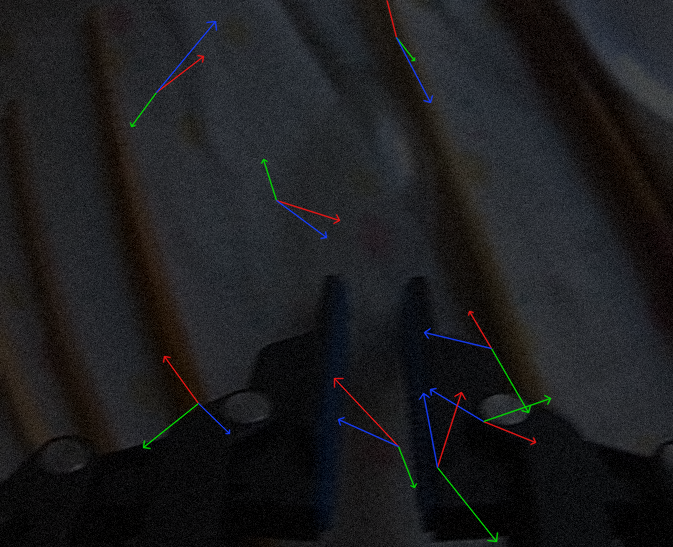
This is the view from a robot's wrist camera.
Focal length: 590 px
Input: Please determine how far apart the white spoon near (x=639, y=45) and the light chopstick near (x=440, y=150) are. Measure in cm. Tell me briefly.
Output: ~6.5 cm
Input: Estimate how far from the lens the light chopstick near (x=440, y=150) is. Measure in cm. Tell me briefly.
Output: 13.5 cm from the camera.
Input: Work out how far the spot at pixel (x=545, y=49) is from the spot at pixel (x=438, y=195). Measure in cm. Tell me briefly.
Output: About 4.8 cm, straight-line.
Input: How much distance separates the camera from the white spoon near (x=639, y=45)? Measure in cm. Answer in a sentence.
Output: I'd say 13.4 cm.
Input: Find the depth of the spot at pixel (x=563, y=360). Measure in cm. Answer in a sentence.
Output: The camera is 13.2 cm from the spot at pixel (x=563, y=360).
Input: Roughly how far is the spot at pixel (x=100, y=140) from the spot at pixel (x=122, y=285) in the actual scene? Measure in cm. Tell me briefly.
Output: Roughly 3.7 cm.
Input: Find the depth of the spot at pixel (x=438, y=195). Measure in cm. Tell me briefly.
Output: 13.5 cm.
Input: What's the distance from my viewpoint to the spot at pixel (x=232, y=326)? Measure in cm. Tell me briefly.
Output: 13.4 cm or so.
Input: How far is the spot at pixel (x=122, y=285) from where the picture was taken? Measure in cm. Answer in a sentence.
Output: Its depth is about 13.5 cm.
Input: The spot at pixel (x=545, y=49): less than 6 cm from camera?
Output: Nope.
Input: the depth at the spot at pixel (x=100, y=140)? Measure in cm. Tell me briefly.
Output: Looks like 13.8 cm.
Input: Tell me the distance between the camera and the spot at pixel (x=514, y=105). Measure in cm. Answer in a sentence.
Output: That's 13.7 cm.
